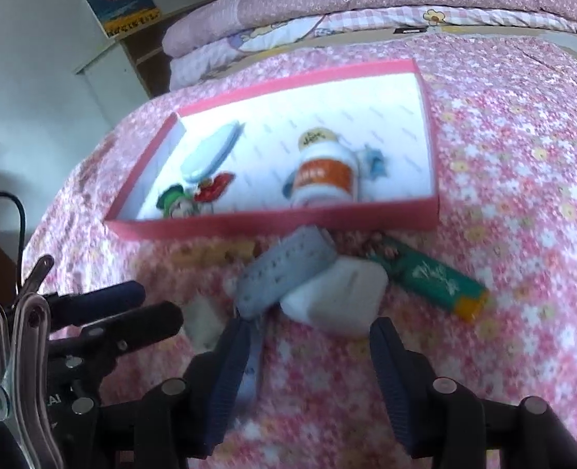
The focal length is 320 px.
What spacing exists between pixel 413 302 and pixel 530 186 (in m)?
0.119

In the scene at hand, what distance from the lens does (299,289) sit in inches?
6.63

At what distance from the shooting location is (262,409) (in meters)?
0.155

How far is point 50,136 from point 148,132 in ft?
3.749

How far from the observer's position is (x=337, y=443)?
0.435ft

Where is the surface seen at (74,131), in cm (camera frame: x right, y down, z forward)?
(-109.1, -52.3, 128.9)

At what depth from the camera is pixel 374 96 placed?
0.278m

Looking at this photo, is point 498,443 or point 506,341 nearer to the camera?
point 498,443

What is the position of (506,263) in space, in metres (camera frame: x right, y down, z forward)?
(0.123, 0.016, 0.149)

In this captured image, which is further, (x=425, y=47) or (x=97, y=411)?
(x=425, y=47)

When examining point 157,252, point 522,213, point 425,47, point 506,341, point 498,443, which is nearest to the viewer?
point 498,443

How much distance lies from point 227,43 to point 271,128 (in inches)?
25.22

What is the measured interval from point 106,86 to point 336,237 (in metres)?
1.640

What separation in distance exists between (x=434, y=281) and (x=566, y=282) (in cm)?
8.2

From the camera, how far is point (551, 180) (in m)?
0.161

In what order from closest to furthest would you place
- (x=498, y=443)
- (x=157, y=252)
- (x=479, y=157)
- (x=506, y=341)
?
1. (x=498, y=443)
2. (x=506, y=341)
3. (x=479, y=157)
4. (x=157, y=252)

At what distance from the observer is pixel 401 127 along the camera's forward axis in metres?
0.241

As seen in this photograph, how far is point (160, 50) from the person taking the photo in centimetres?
131.5

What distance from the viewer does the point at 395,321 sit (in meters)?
0.159

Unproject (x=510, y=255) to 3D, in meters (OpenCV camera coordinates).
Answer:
(0.127, 0.011, 0.151)

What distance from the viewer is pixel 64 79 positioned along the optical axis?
1.174 m

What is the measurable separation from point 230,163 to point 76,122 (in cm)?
152.4

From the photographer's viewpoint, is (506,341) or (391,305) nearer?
(506,341)
